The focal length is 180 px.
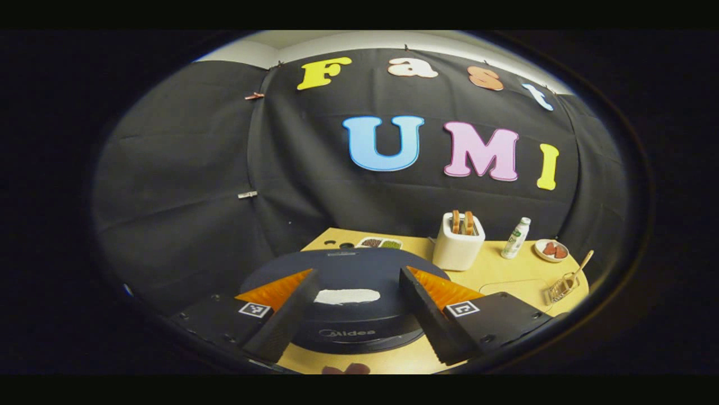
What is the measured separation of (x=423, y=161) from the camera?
0.678m

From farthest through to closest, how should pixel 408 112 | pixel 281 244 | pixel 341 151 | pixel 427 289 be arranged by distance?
pixel 281 244
pixel 341 151
pixel 408 112
pixel 427 289

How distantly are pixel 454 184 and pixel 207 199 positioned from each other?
3.727 feet

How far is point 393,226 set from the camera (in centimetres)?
79.7

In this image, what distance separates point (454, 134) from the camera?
0.599 meters

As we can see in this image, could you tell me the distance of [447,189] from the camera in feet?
2.262

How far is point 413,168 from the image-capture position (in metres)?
0.697

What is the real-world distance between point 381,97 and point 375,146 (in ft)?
0.833

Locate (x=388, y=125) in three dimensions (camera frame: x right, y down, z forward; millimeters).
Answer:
(119, -368, 660)

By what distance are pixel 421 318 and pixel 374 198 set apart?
2.285 feet

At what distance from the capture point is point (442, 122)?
60.5cm

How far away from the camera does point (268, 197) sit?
0.899 meters

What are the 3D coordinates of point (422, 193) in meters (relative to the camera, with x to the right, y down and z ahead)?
(0.263, -0.051, 0.722)

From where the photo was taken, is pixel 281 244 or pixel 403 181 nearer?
pixel 403 181

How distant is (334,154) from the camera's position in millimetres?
754

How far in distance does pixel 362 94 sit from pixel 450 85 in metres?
0.395

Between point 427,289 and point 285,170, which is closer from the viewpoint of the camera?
point 427,289

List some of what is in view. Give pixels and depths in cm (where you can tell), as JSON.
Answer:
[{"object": "white toaster", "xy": [458, 242], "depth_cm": 43.4}, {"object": "dark blue rice cooker", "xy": [359, 332], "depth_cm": 10.7}, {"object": "holder", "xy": [561, 288]}]
